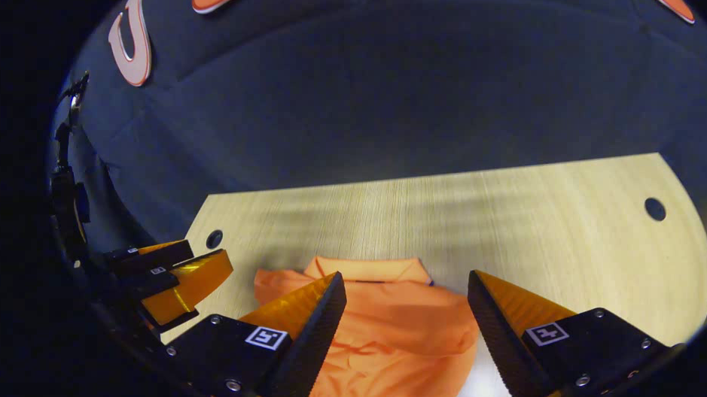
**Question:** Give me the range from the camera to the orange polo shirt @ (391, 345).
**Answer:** about 8.9 inches

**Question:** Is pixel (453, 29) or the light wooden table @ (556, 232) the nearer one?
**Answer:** pixel (453, 29)

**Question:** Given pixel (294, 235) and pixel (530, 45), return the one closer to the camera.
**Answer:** pixel (530, 45)

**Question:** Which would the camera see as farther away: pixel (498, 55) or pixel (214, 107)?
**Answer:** pixel (214, 107)

